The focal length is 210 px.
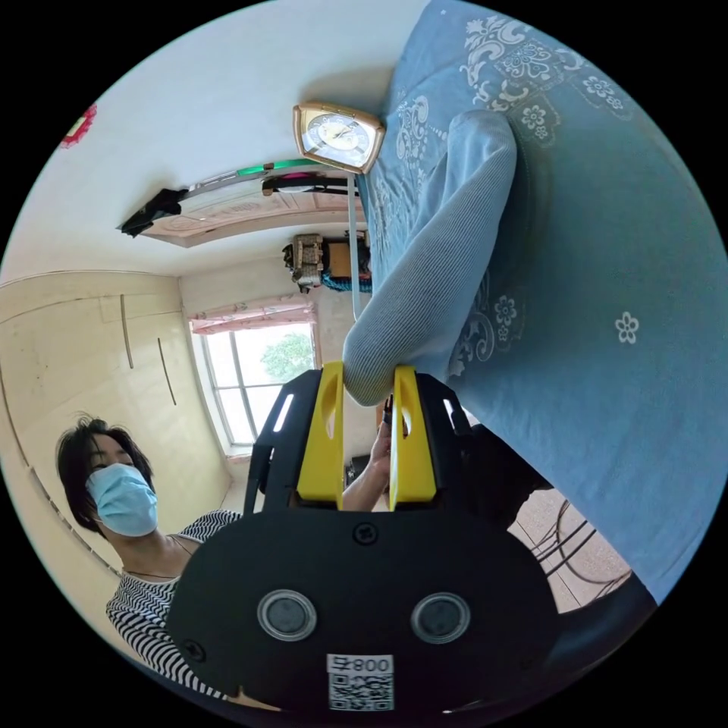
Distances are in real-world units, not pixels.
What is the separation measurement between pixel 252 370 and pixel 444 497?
4527mm

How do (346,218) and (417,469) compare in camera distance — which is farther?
(346,218)

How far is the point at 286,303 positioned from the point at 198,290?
1.881 m

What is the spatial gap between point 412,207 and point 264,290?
3504 millimetres

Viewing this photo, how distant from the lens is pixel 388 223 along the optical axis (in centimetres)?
77.7

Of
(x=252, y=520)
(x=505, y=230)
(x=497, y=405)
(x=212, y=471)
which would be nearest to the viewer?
(x=252, y=520)

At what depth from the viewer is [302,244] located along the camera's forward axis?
2.380 meters

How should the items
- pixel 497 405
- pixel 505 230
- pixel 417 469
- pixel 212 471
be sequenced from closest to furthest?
pixel 417 469 → pixel 505 230 → pixel 497 405 → pixel 212 471

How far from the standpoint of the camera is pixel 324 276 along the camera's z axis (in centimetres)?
272.8

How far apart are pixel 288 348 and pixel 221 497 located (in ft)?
12.552

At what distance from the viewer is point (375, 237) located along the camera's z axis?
0.999 m

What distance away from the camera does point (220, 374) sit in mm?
3940

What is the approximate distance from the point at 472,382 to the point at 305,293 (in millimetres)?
3399

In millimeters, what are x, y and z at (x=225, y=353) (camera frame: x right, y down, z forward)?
(-2885, -349, 3792)

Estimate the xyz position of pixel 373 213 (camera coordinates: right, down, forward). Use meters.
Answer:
(0.037, -0.845, 0.964)

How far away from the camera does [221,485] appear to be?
12.626ft

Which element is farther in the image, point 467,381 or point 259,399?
point 259,399

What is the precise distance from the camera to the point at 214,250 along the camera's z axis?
2.295m

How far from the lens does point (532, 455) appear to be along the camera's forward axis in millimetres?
208

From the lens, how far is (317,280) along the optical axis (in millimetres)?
2737

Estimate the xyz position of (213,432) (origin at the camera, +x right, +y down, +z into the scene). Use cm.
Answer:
(-351.0, 141.4, 401.5)

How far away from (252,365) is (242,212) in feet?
9.732

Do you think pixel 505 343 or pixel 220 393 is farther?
pixel 220 393
